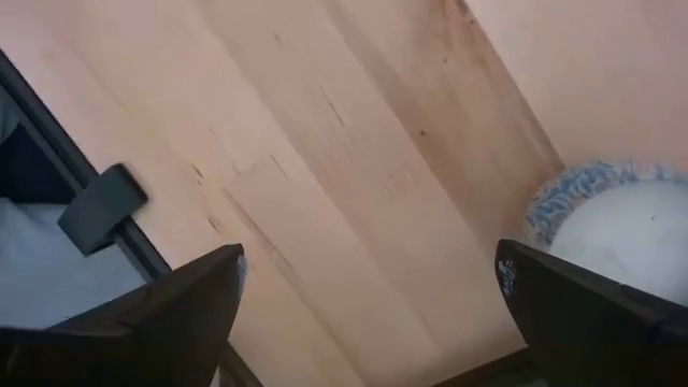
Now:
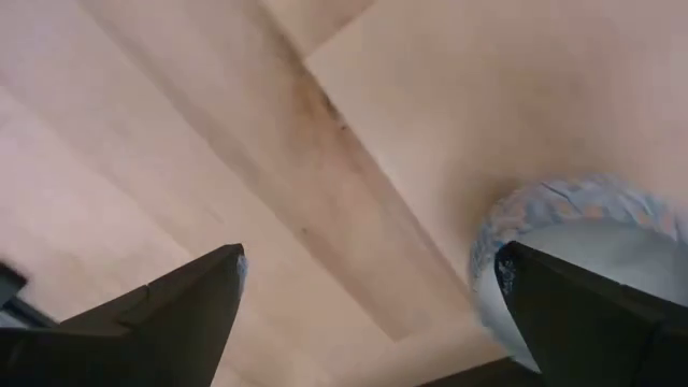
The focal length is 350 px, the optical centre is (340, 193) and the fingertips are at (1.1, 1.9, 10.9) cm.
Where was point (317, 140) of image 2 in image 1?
[446, 36]
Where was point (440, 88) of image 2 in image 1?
out of view
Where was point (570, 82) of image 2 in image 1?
out of view
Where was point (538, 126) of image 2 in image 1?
out of view
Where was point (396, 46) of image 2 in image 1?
out of view
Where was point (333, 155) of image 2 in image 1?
[459, 50]
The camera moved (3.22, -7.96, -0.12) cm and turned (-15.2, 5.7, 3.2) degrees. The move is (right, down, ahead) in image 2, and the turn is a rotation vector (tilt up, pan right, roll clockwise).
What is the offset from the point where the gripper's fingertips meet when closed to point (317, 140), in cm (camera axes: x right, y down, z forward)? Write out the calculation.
In image 1: (446, 36)
Lens distortion: small
With the camera's turn undone = (446, 36) rotated by (15.2, -5.7, -3.2) degrees = (411, -94)
Shift in y = -94 - 140 = -234 px
Pixels from centre = -94 - 193 = -287 px
Depth = (focal length × move down - pixels from centre × move ahead) / shift = (350 × (-7.96) - (-287) × (-0.12)) / (-234) = (-2786 - 34.44) / (-234) = -2820.44 / (-234) = 12.1 cm
Right of the camera = (x - centre x) × depth / focal length = (317 - 340) × 12.1 / 350 = -0.8 cm
Down from the camera = (y - centre y) × depth / focal length = (140 - 193) × 12.1 / 350 = -1.8 cm
Offset = (right, down, depth) - fingertips = (-0.8, -1.8, 12.1) - (1.1, 1.9, 10.9) = (-1.9, -3.7, 1.2) cm
Is that point where the fingertips would close? no
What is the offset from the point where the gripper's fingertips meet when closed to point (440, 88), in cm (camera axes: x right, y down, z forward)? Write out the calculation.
In image 1: out of view, so can't triangulate
Estimated depth ≈ 10.7 cm
Right of the camera = (x - centre x) × depth / focal length = (440 - 340) × 10.7 / 350 = 3.1 cm
Down from the camera = (y - centre y) × depth / focal length = (88 - 193) × 10.7 / 350 = -3.2 cm
Offset = (right, down, depth) - fingertips = (3.1, -3.2, 10.7) - (1.1, 1.9, 10.9) = (2.0, -5.1, -0.2) cm
Is that point where the fingertips would close? no
